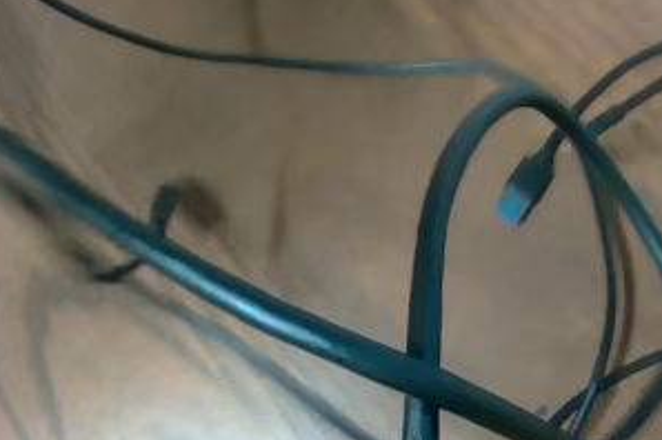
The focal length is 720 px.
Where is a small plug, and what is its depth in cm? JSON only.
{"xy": [529, 181], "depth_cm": 31.9}
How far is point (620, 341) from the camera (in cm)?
30.0
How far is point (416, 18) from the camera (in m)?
0.358
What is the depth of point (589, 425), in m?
0.291
